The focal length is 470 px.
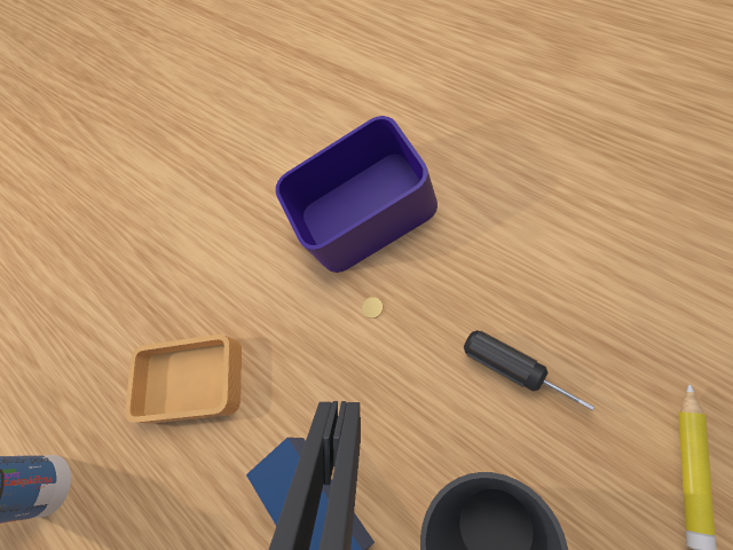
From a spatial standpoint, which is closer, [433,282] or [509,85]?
[433,282]

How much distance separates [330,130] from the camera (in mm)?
471

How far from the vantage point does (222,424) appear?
399 millimetres

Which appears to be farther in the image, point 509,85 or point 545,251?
point 509,85

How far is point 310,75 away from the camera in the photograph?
1.648 feet

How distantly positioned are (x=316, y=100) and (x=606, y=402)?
38.2cm

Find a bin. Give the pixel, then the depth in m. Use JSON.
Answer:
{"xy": [356, 193], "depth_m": 0.434}

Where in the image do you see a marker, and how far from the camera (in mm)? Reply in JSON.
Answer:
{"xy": [696, 474], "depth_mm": 287}

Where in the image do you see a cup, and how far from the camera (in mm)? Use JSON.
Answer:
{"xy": [490, 517], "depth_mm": 319}

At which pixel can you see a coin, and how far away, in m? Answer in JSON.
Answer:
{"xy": [372, 307], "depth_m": 0.394}

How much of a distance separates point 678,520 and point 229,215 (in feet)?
1.413

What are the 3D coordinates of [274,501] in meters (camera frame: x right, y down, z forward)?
(-0.066, 0.161, 0.336)

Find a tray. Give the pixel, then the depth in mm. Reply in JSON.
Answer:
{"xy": [184, 379], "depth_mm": 420}

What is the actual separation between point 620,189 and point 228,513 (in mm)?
401

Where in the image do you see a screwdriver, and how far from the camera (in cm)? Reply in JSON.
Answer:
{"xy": [512, 363], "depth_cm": 33.1}

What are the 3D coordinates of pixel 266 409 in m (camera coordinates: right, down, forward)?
(-0.083, 0.112, 0.393)

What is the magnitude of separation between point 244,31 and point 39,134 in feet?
0.969

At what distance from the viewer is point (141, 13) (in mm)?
622

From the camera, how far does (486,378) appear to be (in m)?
0.352

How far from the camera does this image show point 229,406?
387mm

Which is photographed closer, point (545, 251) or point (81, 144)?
point (545, 251)

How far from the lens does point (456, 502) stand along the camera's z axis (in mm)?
301

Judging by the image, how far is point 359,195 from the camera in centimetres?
43.3
